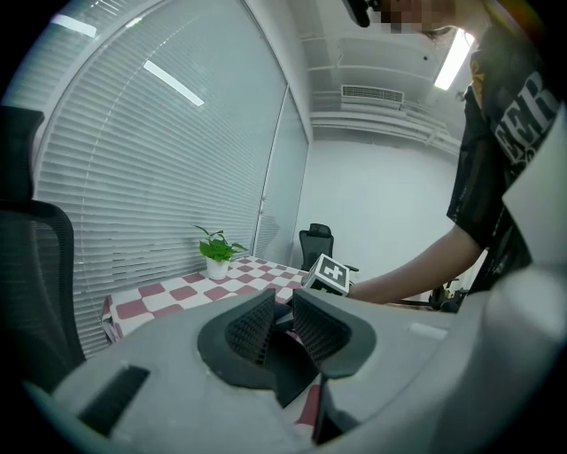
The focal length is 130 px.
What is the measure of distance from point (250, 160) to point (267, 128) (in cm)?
36.4

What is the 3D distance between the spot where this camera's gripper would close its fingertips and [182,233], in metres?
0.57

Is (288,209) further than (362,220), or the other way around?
(362,220)

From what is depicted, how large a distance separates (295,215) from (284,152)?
106.8 cm

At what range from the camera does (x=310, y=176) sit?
7.649 ft

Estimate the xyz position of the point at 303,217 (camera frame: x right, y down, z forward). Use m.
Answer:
(0.335, -0.153, 2.320)

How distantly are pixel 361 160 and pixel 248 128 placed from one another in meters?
2.24

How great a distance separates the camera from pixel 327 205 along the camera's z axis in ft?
7.33

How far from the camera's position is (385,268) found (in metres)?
1.93

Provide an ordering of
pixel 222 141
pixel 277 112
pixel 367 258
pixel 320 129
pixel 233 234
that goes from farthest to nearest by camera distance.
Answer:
1. pixel 320 129
2. pixel 367 258
3. pixel 277 112
4. pixel 233 234
5. pixel 222 141

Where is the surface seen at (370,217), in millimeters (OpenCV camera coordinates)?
(1473, -149, 2048)

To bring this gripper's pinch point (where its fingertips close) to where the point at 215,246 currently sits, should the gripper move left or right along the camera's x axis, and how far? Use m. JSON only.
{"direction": "left", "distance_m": 0.295}

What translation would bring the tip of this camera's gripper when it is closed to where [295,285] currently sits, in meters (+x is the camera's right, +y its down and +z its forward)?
(0.045, 0.228, 0.498)

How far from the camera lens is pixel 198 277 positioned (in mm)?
495

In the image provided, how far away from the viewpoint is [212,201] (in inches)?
23.84

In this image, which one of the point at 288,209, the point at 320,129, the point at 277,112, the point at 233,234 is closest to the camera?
the point at 233,234

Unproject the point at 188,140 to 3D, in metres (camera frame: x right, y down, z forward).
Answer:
(-0.382, -0.342, 0.410)

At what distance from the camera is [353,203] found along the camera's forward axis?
2.13m

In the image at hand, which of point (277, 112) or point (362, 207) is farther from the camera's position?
point (362, 207)

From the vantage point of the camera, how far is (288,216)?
1.82m

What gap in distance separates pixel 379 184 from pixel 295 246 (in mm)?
1869

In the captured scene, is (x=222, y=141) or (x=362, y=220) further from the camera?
(x=362, y=220)

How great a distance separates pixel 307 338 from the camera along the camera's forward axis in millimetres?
83

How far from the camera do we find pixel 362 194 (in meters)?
2.10

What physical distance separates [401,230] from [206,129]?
2835 millimetres

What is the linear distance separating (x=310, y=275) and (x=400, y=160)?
10.171ft

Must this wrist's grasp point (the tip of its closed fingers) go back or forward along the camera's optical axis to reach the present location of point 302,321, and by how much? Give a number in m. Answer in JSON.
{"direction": "back", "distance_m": 0.018}
